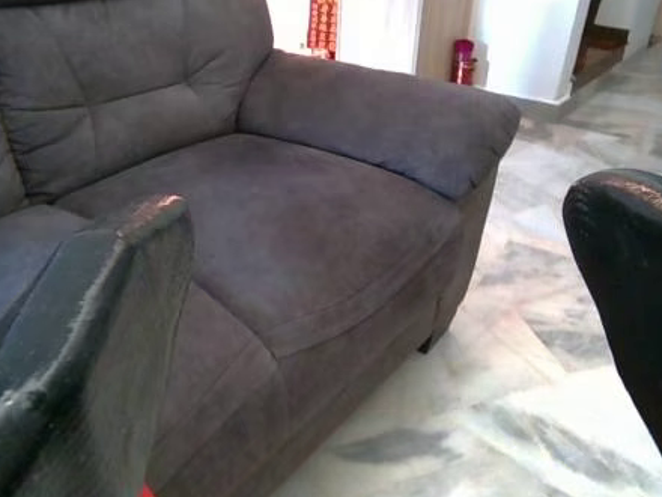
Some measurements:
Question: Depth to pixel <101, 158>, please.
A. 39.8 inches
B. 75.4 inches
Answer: A

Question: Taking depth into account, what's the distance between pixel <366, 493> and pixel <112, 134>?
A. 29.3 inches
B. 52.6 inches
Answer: A

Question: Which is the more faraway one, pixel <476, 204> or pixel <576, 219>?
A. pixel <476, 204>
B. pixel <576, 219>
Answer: A

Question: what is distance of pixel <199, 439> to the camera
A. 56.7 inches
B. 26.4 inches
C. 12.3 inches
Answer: B

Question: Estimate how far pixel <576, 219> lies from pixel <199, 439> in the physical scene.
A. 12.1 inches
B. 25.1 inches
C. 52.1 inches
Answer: B

